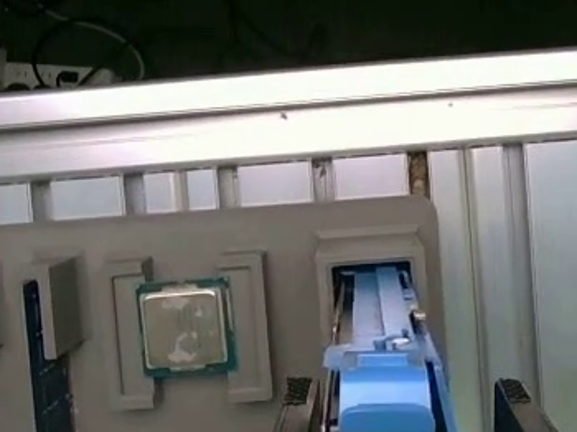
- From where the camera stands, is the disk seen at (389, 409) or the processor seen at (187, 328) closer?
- Pretty sure it's the disk.
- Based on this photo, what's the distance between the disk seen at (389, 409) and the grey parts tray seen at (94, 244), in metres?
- They're about 0.189 m apart.
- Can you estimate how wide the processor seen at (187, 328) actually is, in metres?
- roughly 0.036 m
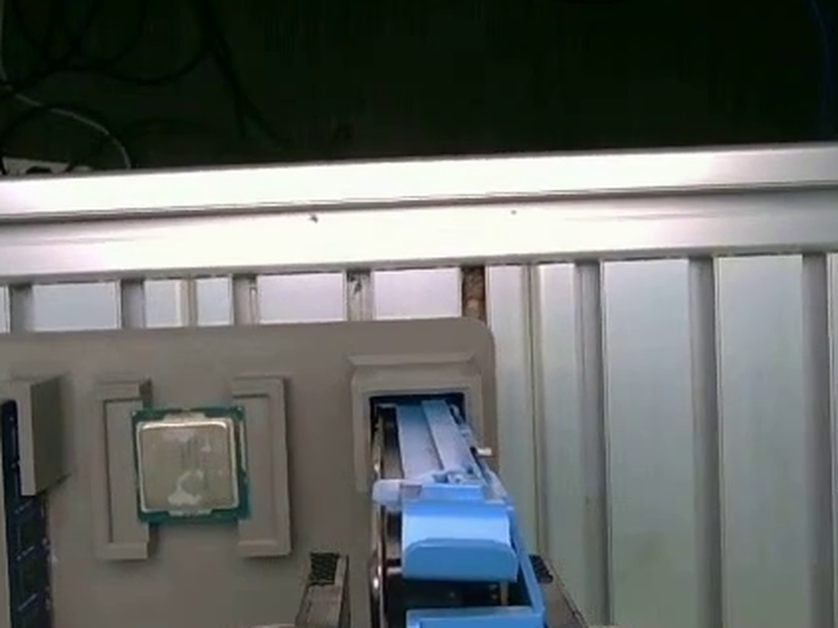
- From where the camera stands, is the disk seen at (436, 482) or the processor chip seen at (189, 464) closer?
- Pretty sure it's the disk.
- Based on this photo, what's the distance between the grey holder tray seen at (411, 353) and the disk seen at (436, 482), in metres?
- They're about 0.118 m apart.
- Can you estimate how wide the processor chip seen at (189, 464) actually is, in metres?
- roughly 0.036 m
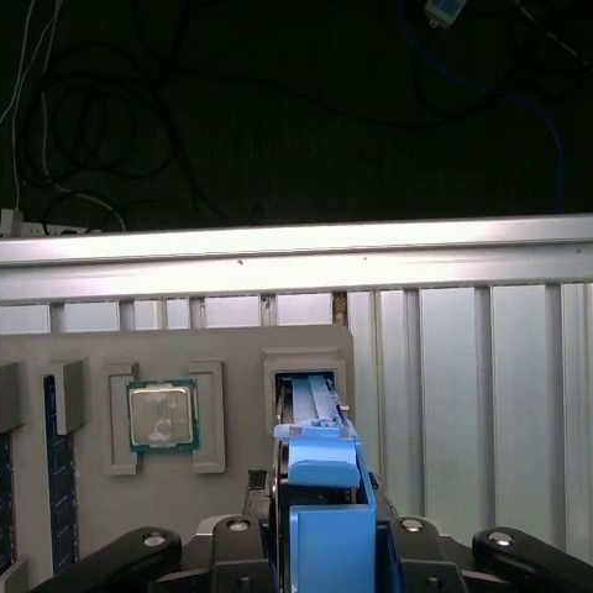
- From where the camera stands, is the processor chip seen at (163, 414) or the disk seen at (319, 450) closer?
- Pretty sure it's the disk.
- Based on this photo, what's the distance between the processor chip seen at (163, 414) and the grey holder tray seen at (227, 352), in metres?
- They're about 0.047 m apart.
